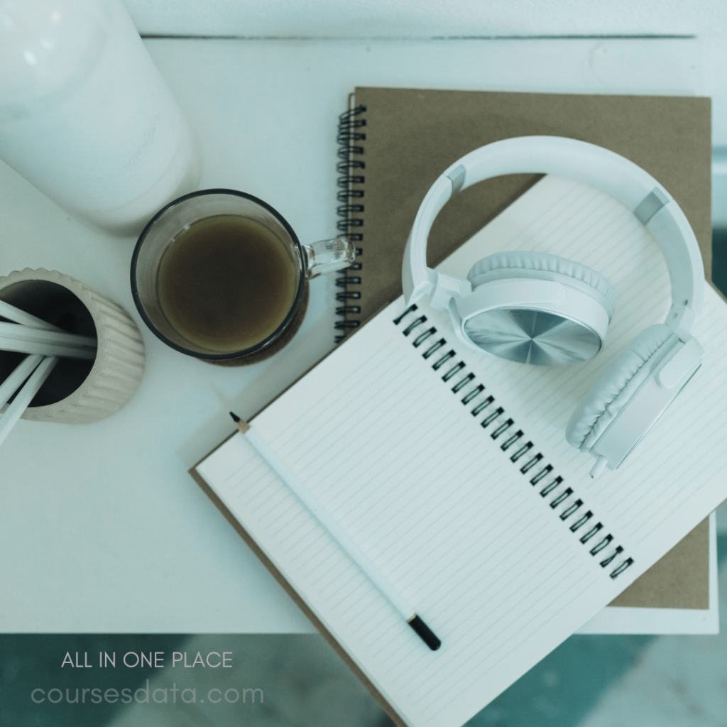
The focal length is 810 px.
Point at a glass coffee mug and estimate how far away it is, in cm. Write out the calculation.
Location: (227, 276)
Edges: (130, 278), (351, 261)
Apparent size = √((351 - 130)² + (278 - 261)²) = 222 px
Actual size ≈ 12.5 cm
Distance from the camera = focal length · actual size / apparent size = 810 · 12.5 / 222 = 45.6 cm
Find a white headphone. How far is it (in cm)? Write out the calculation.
Location: (571, 294)
Edges: (463, 157), (664, 410)
Apparent size = √((664 - 463)² + (410 - 157)²) = 323 px
Actual size ≈ 17.0 cm
Distance from the camera = focal length · actual size / apparent size = 810 · 17.0 / 323 = 42.6 cm
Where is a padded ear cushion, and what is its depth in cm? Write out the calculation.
Location: (544, 272)
Edges: (476, 263), (612, 286)
Apparent size = √((612 - 476)² + (286 - 263)²) = 138 px
Actual size ≈ 7.1 cm
Distance from the camera = focal length · actual size / apparent size = 810 · 7.1 / 138 = 41.7 cm
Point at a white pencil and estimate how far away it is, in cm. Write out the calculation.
Location: (336, 534)
Edges: (232, 414), (436, 647)
Apparent size = √((436 - 232)² + (647 - 414)²) = 310 px
Actual size ≈ 17.7 cm
Distance from the camera = focal length · actual size / apparent size = 810 · 17.7 / 310 = 46.2 cm
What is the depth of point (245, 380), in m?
0.489
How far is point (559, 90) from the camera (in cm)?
49.9
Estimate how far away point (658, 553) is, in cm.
46.0
